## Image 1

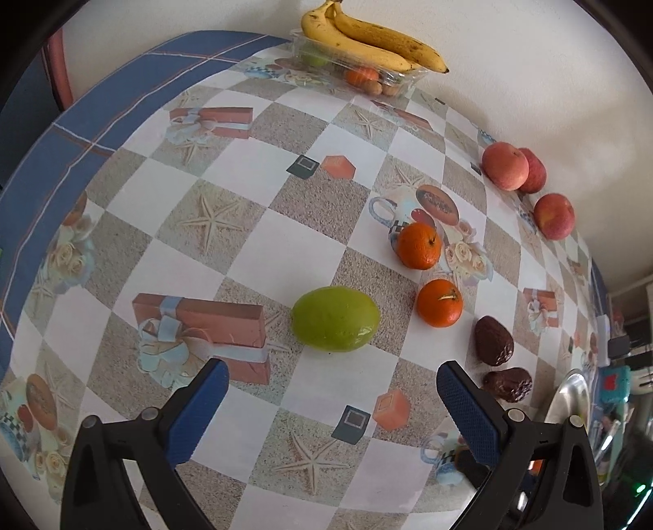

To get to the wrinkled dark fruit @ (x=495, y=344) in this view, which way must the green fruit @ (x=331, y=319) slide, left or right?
Right.

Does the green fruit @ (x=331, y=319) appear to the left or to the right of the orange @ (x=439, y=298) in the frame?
Left.

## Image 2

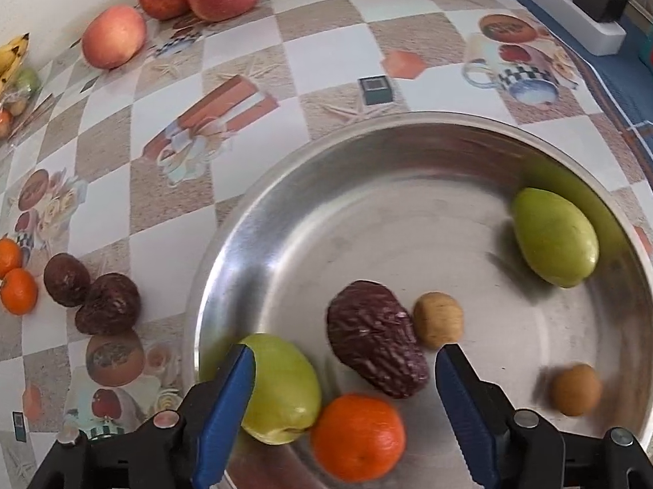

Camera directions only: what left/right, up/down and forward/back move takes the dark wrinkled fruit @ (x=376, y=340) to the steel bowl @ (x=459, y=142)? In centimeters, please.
Right by 4.8 cm; up by 9.4 cm; forward by 3.3 cm.

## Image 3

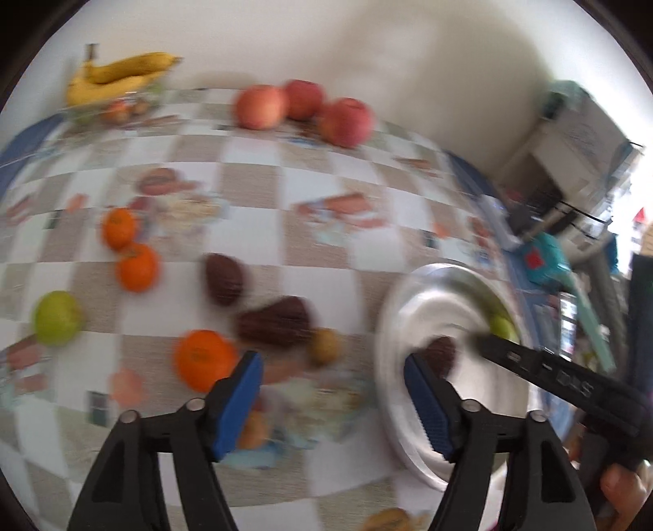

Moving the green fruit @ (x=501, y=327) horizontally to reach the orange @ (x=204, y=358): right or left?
Left.

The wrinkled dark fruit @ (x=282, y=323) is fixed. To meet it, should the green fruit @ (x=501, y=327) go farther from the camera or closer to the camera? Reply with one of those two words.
Closer.

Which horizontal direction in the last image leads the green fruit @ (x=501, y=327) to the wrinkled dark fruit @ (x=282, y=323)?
Left.

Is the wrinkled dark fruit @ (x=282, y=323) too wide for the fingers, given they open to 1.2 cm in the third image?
Yes.

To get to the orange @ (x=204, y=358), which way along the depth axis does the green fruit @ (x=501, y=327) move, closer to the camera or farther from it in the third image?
Closer.

